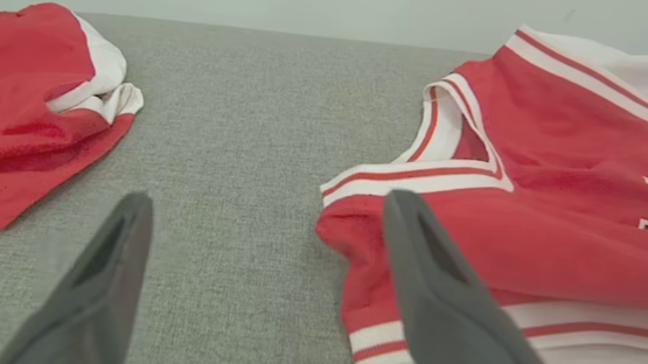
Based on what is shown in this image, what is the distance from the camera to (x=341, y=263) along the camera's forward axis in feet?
0.793

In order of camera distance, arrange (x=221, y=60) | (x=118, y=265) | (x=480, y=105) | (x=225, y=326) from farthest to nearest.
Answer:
(x=221, y=60), (x=480, y=105), (x=225, y=326), (x=118, y=265)

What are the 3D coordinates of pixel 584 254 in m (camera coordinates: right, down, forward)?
(0.091, 0.026, 0.207)

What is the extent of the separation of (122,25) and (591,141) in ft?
1.165

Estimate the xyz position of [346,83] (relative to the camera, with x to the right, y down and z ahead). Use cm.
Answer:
(1.4, -6.6, 38.2)

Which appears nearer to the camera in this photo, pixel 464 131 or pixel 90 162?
pixel 90 162

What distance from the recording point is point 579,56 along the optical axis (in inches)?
13.96

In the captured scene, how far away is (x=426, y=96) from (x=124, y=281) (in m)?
0.302

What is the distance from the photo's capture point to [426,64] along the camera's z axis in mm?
436

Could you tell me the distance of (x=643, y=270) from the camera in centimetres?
20.1

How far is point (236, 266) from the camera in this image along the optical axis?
0.767 ft

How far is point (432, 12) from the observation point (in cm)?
64.3

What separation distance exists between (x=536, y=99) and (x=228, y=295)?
0.753 feet

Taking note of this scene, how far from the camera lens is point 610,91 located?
34.5 cm

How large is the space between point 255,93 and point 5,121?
0.147 m

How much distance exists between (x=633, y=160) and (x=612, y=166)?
0.023 meters

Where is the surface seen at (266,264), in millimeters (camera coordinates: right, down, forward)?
(-24, 35, 237)

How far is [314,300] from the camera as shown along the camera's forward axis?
22.5 centimetres

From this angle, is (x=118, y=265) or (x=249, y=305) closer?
(x=118, y=265)

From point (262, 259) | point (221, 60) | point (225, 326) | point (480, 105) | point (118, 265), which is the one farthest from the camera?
point (221, 60)

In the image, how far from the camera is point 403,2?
0.637 metres

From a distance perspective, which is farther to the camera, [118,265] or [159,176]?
[159,176]

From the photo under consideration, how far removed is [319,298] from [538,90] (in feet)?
0.680
